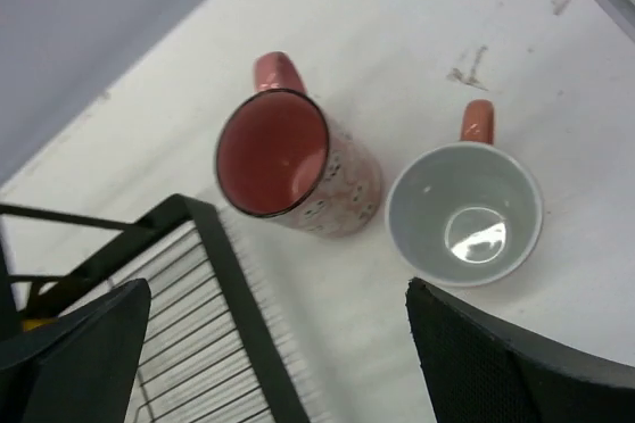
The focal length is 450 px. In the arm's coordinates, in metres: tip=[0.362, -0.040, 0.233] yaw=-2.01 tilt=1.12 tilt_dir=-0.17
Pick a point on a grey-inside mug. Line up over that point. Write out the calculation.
Grey-inside mug: at (464, 213)
Going straight down, the gripper lands at: (421, 289)
Gap right in the picture ≈ 0.035 m
Gap up in the picture ≈ 0.054 m
Picture right, in the arm's axes = (cos(yaw), sin(yaw)) = (cos(-2.01), sin(-2.01)) = (-0.425, -0.905)
Picture up, in the arm's axes = (-sin(yaw), cos(yaw)) = (0.905, -0.425)
Move = gap right × picture right + gap up × picture up = 0.035 × (-0.425, -0.905) + 0.054 × (0.905, -0.425) = (0.034, -0.055) m
Target = tip + move = (0.362, -0.040) + (0.034, -0.055) = (0.396, -0.095) m
Length of the move = √(0.034² + (-0.055)²) = 0.065 m
Lined up before the move (within 0.02 m)? 0.065 ≥ 0.02, so no
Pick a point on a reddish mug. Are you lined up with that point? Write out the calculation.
Reddish mug: at (299, 164)
Going straight down, the gripper lands at: (421, 289)
Gap right in the picture ≈ -0.066 m
Gap up in the picture ≈ 0.089 m
Picture right, in the arm's axes = (cos(yaw), sin(yaw)) = (cos(-2.01), sin(-2.01)) = (-0.425, -0.905)
Picture up, in the arm's axes = (-sin(yaw), cos(yaw)) = (0.905, -0.425)
Move = gap right × picture right + gap up × picture up = -0.066 × (-0.425, -0.905) + 0.089 × (0.905, -0.425) = (0.109, 0.022) m
Target = tip + move = (0.362, -0.040) + (0.109, 0.022) = (0.471, -0.018) m
Length of the move = √(0.109² + 0.022²) = 0.111 m
Lined up (within 0.02 m)? 0.111 ≥ 0.02, so no
